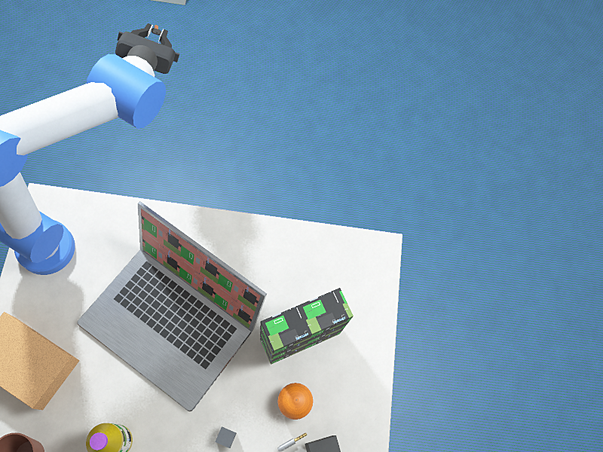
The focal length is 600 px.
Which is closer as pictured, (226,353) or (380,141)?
(226,353)

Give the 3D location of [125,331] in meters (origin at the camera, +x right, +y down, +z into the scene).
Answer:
(-0.389, 0.232, 1.316)

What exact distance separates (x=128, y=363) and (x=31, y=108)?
0.582 metres

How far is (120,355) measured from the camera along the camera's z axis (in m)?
1.297

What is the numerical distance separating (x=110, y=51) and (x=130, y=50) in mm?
1561

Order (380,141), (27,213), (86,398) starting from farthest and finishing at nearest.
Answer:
1. (380,141)
2. (86,398)
3. (27,213)

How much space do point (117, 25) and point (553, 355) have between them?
2.277m

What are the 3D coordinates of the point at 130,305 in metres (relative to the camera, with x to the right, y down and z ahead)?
(-0.384, 0.178, 1.335)

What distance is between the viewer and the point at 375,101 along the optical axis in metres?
2.595

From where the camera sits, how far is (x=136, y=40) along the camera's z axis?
1.190 metres

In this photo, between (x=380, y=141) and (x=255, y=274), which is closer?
(x=255, y=274)

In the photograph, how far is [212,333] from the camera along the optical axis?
132.8 centimetres

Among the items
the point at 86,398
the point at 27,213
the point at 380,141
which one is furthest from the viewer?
the point at 380,141

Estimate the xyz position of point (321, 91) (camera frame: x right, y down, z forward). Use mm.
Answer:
(87, -586, 2593)

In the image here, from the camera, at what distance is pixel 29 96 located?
8.156 feet

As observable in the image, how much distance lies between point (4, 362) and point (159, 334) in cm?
31.4

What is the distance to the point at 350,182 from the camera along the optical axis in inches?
96.60

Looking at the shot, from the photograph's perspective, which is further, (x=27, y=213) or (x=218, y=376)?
(x=218, y=376)

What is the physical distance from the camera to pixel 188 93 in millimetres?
2542

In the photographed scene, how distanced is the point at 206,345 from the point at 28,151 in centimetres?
55.8

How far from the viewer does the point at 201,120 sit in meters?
2.504

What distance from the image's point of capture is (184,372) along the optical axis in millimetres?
1295

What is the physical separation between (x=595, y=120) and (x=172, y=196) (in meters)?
1.870
